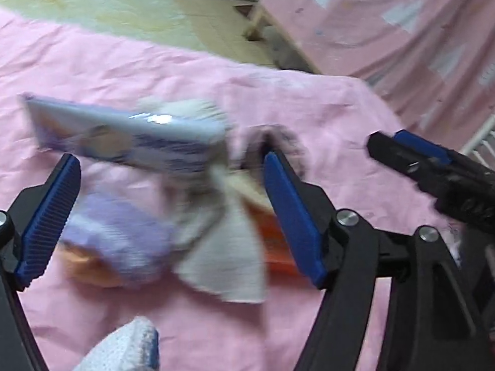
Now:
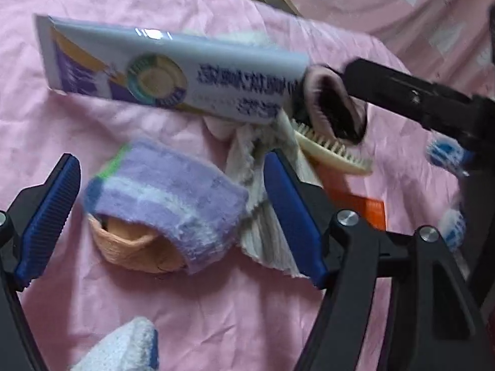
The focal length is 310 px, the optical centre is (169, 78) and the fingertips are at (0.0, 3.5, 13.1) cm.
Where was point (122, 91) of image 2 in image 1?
[90, 150]
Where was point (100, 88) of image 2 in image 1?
[75, 148]
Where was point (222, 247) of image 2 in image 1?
[155, 270]
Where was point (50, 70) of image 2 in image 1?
[37, 132]
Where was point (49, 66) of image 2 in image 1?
[36, 130]
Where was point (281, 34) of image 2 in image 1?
[246, 89]
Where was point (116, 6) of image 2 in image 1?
[92, 75]
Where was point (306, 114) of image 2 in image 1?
[243, 163]
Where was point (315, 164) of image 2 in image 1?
[250, 206]
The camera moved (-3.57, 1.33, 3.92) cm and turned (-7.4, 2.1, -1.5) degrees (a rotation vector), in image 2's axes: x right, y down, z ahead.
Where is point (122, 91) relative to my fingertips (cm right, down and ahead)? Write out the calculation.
Match in image 1: (90, 150)
Lens distortion: too large to triangulate
Depth by eye ≈ 13.7 cm
Right of the camera = (x - centre x) × depth / focal length = (122 - 169) × 13.7 / 310 = -2.1 cm
Down from the camera = (y - centre y) × depth / focal length = (91 - 78) × 13.7 / 310 = 0.6 cm
Offset = (right, down, depth) - fingertips = (-2.1, 0.6, 13.7) - (0.0, 3.5, 13.1) = (-2.1, -2.9, 0.6) cm
Between the fingers? no
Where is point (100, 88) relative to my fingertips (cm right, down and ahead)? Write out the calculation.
Match in image 1: (75, 148)
Lens distortion: too large to triangulate
Depth by eye ≈ 14.1 cm
Right of the camera = (x - centre x) × depth / focal length = (100 - 169) × 14.1 / 310 = -3.1 cm
Down from the camera = (y - centre y) × depth / focal length = (88 - 78) × 14.1 / 310 = 0.5 cm
Offset = (right, down, depth) - fingertips = (-3.1, 0.5, 14.1) - (0.0, 3.5, 13.1) = (-3.1, -3.0, 1.0) cm
Between the fingers? no
